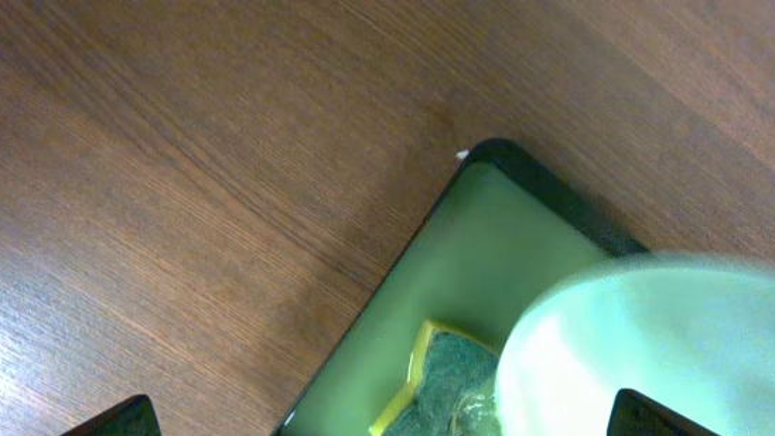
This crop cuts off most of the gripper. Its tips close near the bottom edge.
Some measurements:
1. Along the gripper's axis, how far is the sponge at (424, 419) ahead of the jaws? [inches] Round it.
6 in from the fingertips.
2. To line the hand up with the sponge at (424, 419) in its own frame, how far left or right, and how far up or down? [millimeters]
Shift 26 mm right and 167 mm down.
